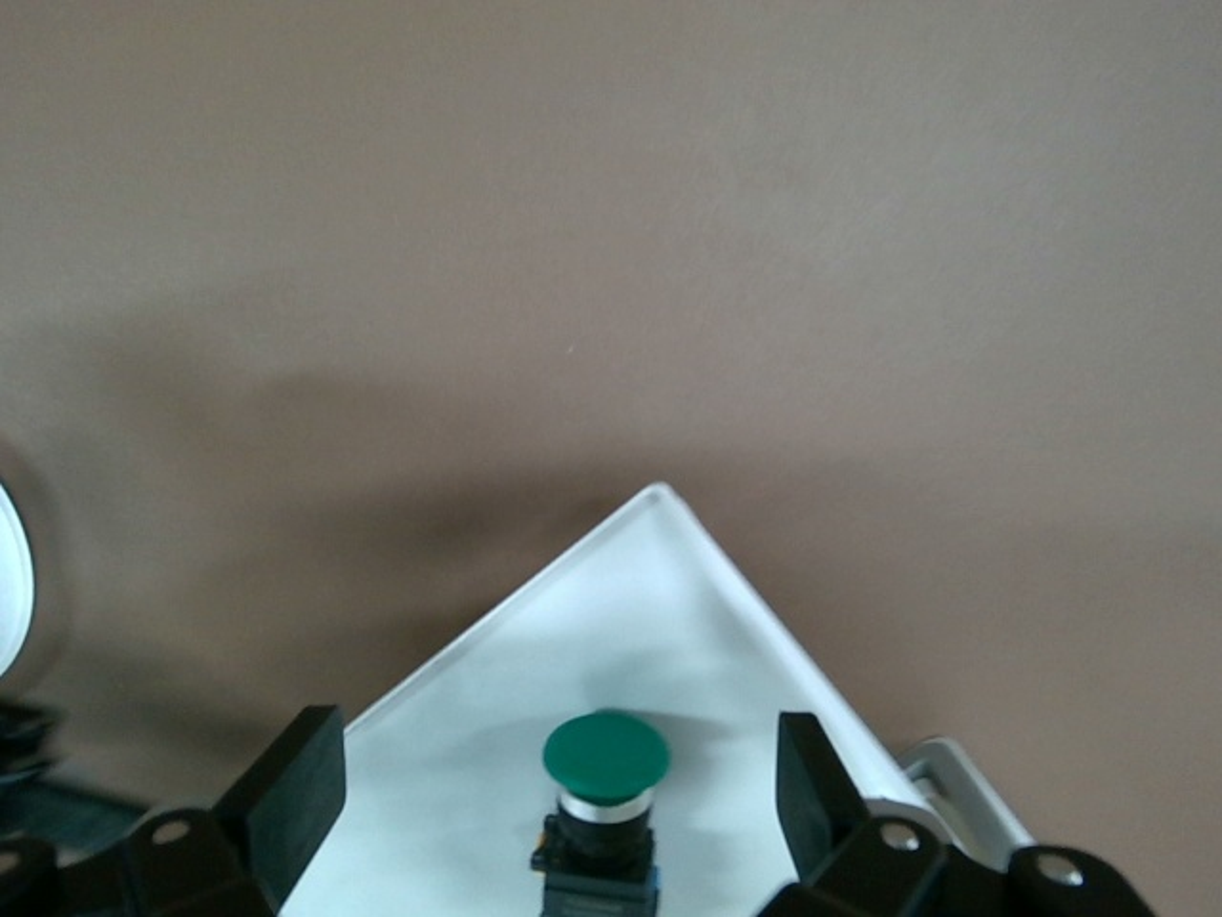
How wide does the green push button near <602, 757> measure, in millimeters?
around 33 millimeters
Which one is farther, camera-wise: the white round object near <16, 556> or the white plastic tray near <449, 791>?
the white round object
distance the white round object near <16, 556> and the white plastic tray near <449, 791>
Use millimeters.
around 256 millimeters
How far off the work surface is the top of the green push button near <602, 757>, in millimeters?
around 109 millimeters
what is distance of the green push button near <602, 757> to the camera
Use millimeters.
around 223 millimeters
